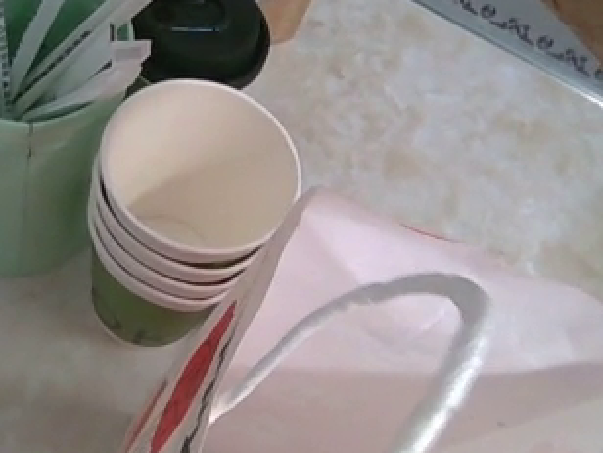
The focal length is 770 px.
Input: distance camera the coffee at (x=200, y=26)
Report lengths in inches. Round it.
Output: 16
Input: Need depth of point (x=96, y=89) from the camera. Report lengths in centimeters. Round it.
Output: 31
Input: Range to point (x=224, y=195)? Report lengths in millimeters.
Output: 351
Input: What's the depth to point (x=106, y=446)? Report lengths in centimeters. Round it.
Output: 41
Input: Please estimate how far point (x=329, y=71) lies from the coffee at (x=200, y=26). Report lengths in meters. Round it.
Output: 0.20
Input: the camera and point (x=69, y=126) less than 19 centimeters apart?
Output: No
